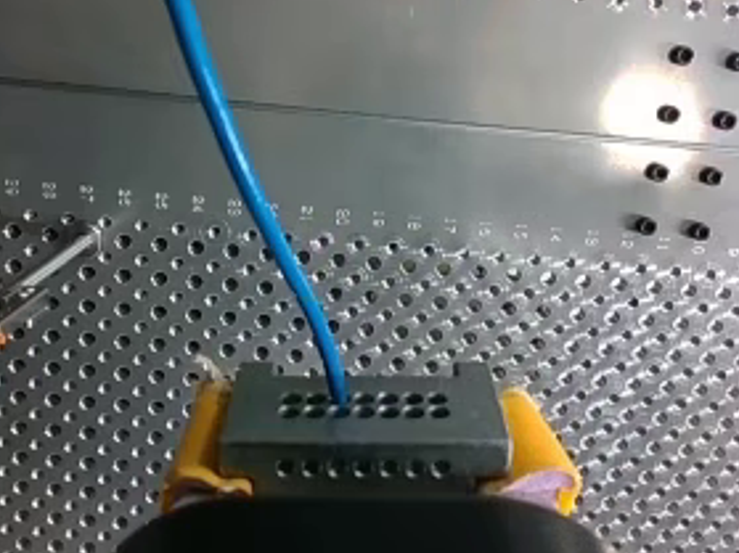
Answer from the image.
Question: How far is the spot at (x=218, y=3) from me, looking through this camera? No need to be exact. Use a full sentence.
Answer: From where the picture was taken, the spot at (x=218, y=3) is about 41 centimetres away.

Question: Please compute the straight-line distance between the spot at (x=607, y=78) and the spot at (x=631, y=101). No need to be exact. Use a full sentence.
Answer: The segment joining the spot at (x=607, y=78) and the spot at (x=631, y=101) has a length of 2 centimetres.

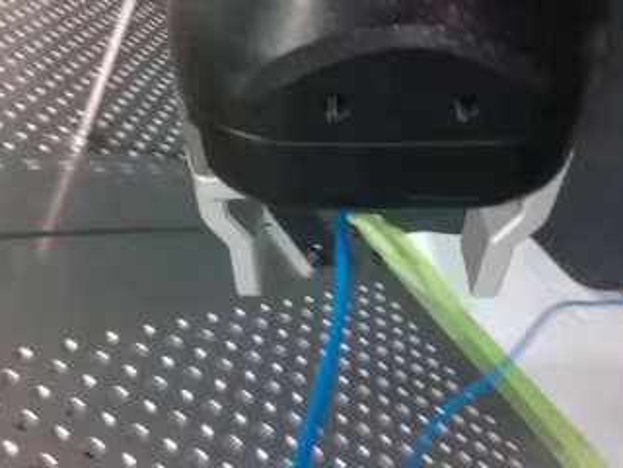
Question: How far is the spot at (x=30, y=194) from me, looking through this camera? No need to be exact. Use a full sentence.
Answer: From where the picture was taken, the spot at (x=30, y=194) is about 33 centimetres away.

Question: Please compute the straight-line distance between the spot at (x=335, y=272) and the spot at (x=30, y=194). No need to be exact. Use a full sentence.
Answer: The segment joining the spot at (x=335, y=272) and the spot at (x=30, y=194) has a length of 20 centimetres.

